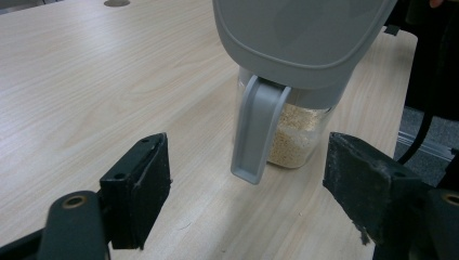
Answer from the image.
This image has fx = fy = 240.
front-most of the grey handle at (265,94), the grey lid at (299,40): grey lid
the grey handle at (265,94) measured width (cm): 2
